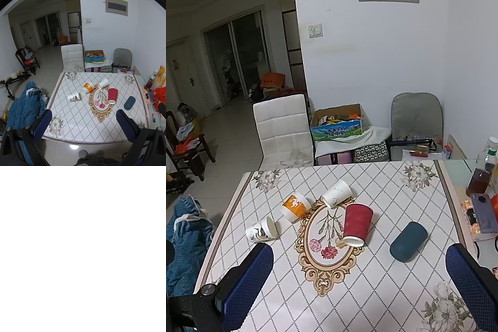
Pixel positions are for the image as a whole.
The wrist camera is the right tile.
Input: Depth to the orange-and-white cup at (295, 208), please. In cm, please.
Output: 64.1 cm
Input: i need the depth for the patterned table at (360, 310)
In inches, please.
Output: 18.1 in
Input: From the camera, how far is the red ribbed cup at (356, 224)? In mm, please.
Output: 581 mm
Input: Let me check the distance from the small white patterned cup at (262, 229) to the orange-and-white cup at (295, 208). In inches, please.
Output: 5.0 in
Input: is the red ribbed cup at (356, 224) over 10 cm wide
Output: no
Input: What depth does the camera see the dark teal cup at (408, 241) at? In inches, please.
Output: 21.0 in
